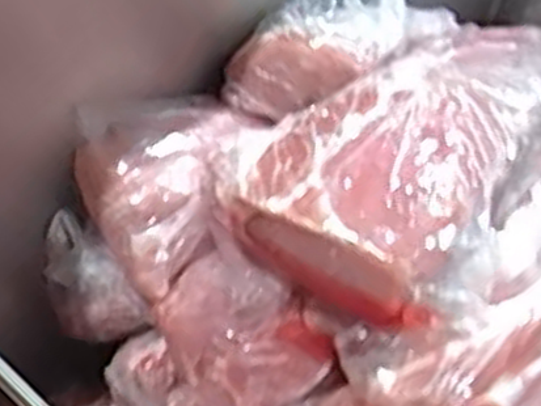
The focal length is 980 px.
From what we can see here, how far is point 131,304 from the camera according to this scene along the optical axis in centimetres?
69.3

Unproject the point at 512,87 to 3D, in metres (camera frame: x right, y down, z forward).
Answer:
(0.150, -0.073, 0.666)

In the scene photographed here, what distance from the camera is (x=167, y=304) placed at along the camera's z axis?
67.4cm

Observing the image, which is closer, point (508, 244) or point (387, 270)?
point (387, 270)

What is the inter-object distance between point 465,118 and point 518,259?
9.3cm

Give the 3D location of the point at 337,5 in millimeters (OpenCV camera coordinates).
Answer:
(46, -144, 749)

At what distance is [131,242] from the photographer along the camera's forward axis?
67.7 centimetres

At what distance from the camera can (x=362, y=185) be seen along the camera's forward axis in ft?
2.003

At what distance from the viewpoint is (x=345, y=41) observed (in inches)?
28.24

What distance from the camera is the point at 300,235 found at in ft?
1.950

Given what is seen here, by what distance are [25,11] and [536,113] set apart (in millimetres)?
367

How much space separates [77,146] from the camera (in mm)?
683

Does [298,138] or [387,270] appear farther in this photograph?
[298,138]

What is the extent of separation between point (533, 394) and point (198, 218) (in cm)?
24.8

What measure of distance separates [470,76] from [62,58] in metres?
0.292

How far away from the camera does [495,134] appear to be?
0.634 meters

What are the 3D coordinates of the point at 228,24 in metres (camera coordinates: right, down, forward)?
(-0.035, -0.139, 0.777)

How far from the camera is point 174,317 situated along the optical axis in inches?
26.37

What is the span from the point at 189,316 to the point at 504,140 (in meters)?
0.227

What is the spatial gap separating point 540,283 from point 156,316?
0.249 meters
